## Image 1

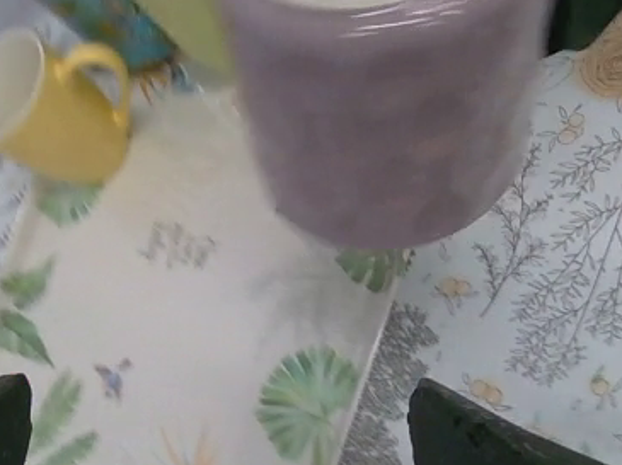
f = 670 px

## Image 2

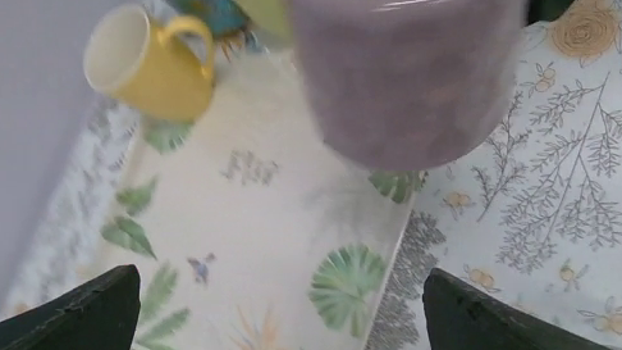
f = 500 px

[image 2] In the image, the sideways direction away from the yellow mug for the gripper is right.
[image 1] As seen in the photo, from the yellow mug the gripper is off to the right.
